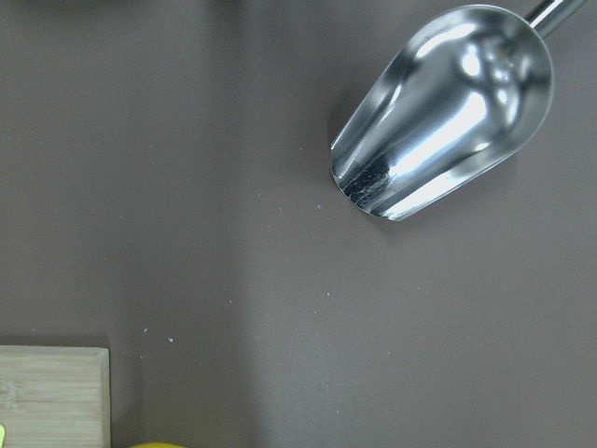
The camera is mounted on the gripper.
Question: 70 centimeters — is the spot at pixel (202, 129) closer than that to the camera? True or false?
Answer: True

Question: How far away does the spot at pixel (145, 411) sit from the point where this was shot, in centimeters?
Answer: 31.1 centimeters

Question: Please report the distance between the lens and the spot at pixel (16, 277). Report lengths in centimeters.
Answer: 30.6 centimeters

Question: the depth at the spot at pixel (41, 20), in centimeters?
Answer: 29.6 centimeters

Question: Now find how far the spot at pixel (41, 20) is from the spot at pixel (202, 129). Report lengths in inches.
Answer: 5.3 inches

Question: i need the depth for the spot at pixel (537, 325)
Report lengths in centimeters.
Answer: 30.8 centimeters

